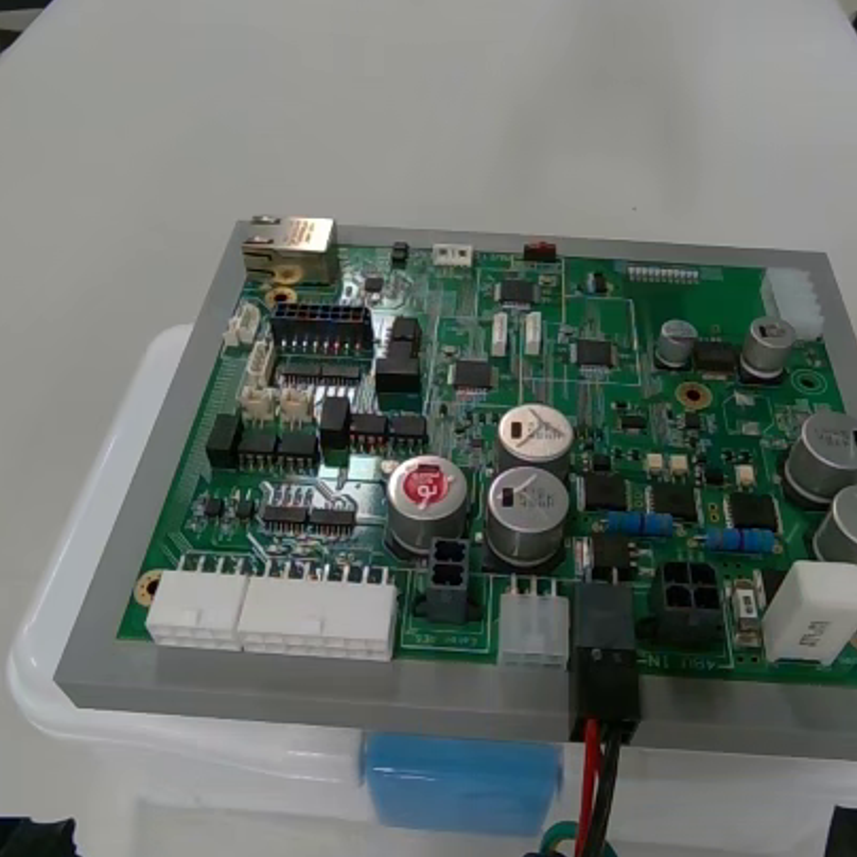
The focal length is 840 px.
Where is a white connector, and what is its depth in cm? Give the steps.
Pixel: (179, 607)
Opposite edges: (152, 606), (239, 613)
Apparent size = sqrt((239 - 152)^2 + (613 - 606)^2) = 87 px
Actual size: about 1.8 cm
Distance from the camera = focal length * actual size / apparent size = 840 * 1.8 / 87 = 17.4 cm
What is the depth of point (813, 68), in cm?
69.1
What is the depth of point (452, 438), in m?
0.217
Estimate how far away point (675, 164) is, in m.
0.592
